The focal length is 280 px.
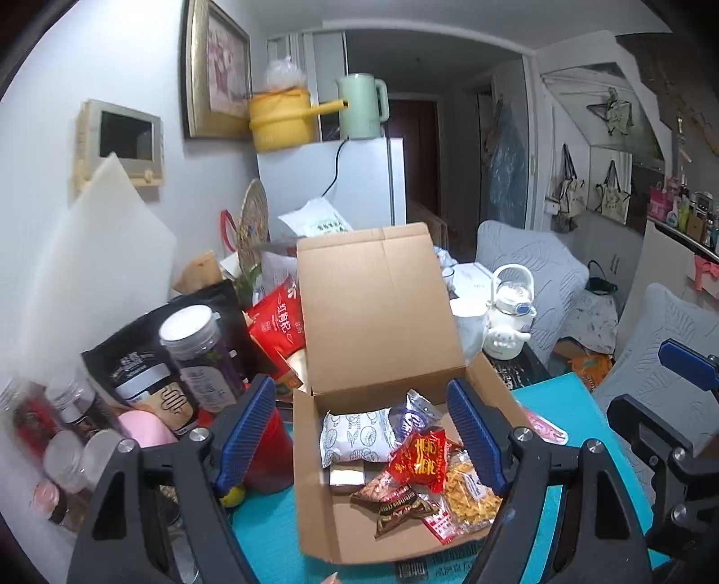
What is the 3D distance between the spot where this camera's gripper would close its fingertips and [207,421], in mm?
232

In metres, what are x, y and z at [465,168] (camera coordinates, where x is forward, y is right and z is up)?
(2.804, 1.271, 1.604)

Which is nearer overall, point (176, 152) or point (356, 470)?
point (356, 470)

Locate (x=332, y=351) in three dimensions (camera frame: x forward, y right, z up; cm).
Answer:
(38.6, -3.6, -6.7)

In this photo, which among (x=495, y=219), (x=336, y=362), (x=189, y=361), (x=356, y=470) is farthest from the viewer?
(x=495, y=219)

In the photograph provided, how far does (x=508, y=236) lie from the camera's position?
743mm

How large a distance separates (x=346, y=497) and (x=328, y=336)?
232 mm

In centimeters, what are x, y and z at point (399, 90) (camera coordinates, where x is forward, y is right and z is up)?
(269.8, 52.6, 272.1)

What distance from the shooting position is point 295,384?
15.24 inches

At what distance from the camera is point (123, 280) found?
308mm

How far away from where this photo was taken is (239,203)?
2.823 ft

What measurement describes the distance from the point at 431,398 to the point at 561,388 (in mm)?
265

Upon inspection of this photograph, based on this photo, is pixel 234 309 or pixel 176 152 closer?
pixel 234 309

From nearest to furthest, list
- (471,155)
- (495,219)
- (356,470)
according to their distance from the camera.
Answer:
(356,470)
(495,219)
(471,155)

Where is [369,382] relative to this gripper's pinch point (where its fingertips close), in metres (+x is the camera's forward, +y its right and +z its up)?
(0.244, 0.016, -0.074)

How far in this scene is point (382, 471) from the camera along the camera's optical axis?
0.299m

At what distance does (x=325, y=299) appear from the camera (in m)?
0.411

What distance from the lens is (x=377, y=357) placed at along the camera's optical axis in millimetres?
386

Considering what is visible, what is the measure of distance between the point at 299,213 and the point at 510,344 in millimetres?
563

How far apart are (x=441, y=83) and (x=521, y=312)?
321.7 cm

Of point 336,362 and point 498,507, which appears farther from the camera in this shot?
point 336,362

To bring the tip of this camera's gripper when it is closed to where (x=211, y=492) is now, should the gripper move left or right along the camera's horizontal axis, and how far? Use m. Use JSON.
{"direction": "left", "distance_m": 0.037}

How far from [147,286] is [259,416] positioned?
1.374 ft

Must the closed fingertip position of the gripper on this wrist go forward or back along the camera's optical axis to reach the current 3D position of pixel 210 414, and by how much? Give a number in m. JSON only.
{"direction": "forward", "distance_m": 0.126}

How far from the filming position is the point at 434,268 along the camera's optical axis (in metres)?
0.435

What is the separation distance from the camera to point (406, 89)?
104.84 inches

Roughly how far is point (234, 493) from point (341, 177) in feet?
2.976
